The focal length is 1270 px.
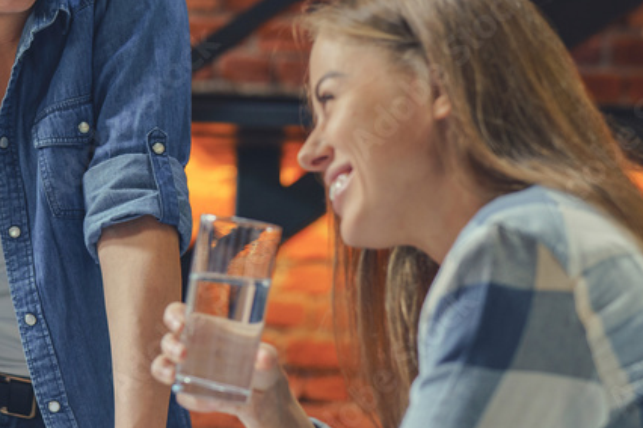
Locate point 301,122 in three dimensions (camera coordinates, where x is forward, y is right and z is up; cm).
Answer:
(211, -3, 15)

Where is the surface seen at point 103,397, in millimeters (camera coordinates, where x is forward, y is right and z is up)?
(1290, -221, -184)

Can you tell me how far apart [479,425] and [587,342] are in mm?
90

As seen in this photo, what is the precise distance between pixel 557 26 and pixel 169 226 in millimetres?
1316

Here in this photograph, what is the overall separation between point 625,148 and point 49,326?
591mm

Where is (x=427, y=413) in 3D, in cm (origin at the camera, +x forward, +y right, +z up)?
(82, 7, -13)

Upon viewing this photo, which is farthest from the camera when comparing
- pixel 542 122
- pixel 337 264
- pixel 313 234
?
pixel 313 234

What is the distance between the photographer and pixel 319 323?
3057 millimetres

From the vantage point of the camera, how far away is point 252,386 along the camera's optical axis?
109 cm

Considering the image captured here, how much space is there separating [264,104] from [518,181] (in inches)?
48.4

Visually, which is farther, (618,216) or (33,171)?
(33,171)

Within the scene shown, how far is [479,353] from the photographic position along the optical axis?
0.81 meters

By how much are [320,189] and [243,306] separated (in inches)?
47.6

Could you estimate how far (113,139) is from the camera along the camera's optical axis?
1.26 meters

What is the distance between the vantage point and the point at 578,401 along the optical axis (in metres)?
0.83

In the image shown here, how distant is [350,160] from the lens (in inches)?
40.7

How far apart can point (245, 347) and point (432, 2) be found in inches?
12.3

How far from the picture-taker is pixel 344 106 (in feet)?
3.39

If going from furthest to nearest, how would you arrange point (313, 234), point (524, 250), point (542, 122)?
1. point (313, 234)
2. point (542, 122)
3. point (524, 250)

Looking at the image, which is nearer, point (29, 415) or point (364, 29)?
point (364, 29)

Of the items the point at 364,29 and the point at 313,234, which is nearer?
the point at 364,29

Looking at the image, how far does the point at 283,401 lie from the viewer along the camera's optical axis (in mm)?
1135

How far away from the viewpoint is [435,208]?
40.7 inches
